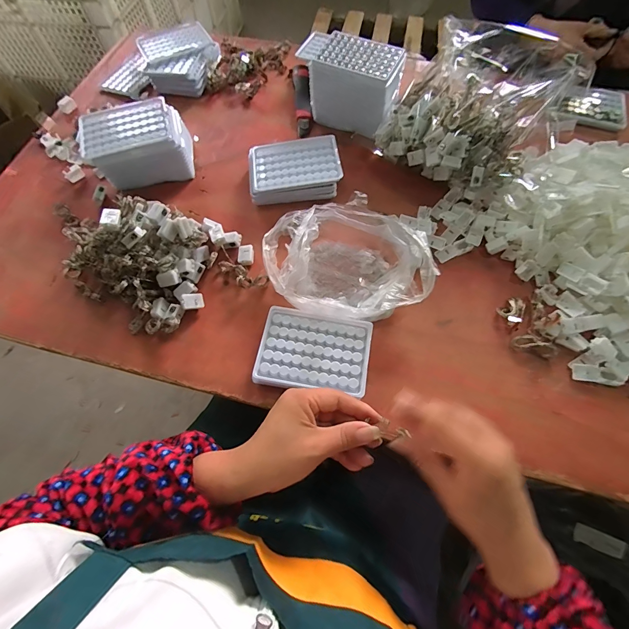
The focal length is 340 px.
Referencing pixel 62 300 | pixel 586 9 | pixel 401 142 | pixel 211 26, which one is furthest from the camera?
pixel 211 26

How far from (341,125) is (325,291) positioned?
0.322 m

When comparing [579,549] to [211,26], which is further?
[211,26]

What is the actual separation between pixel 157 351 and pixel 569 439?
49.3cm

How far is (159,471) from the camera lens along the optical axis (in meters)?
0.292

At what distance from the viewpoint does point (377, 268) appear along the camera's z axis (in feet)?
1.572

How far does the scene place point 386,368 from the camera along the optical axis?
1.367 ft

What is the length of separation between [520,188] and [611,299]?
189mm

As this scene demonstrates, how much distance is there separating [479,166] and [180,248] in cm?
42.4

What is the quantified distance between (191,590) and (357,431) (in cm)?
16.4

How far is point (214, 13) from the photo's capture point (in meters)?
1.392

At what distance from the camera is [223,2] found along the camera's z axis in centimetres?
144.0

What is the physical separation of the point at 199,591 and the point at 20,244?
0.538m

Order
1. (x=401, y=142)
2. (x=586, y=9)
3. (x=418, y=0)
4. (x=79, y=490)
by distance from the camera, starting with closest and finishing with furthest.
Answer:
(x=79, y=490) < (x=401, y=142) < (x=586, y=9) < (x=418, y=0)

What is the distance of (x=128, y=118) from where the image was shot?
1.671ft

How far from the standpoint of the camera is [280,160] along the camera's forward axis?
51.5 cm

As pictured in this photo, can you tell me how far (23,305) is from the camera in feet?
1.503

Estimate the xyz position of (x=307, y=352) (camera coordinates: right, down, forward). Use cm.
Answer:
(-0.8, 4.5, 40.6)

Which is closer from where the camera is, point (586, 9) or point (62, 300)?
point (62, 300)

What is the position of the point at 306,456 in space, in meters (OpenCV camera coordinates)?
(-0.007, 0.118, 0.282)

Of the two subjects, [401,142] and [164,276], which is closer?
[164,276]

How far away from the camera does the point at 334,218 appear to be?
47.8 cm

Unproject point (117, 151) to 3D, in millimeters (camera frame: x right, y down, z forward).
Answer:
(-286, -238, 494)
